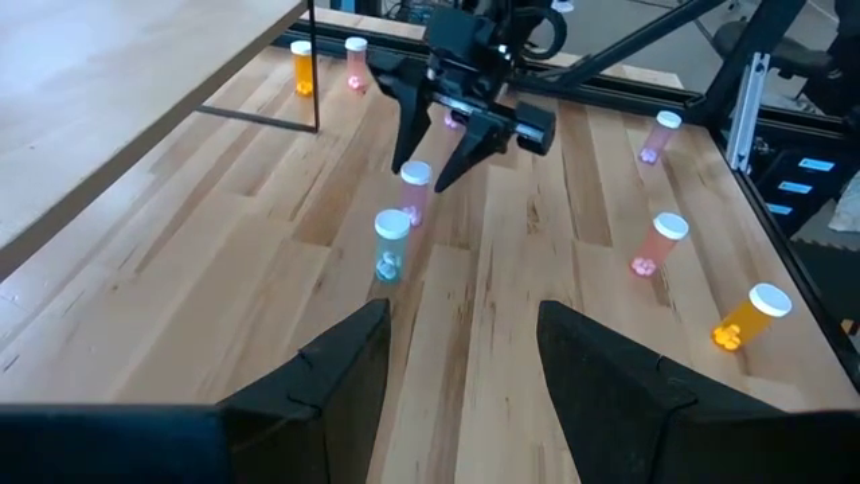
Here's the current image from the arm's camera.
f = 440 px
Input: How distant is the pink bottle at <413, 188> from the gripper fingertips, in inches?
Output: around 11.1 in
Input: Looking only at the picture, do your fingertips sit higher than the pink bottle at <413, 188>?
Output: no
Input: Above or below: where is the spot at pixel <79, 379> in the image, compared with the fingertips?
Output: below
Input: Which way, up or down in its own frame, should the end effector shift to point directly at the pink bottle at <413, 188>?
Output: down
